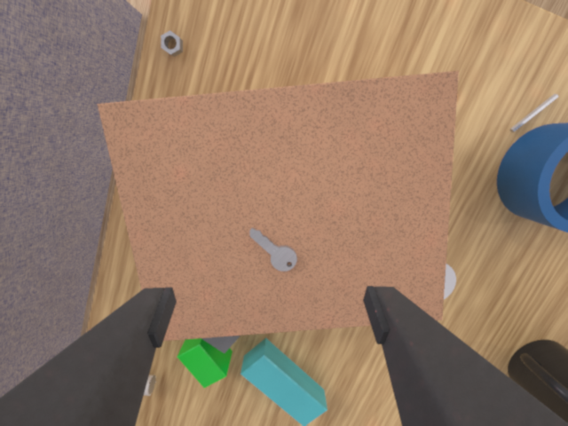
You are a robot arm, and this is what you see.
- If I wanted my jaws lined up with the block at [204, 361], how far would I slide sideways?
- left 7.5 cm
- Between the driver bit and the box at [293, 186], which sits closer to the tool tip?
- the box
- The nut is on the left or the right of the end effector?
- left
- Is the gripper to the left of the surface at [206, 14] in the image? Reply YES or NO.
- NO
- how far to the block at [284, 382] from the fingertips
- about 27.1 cm
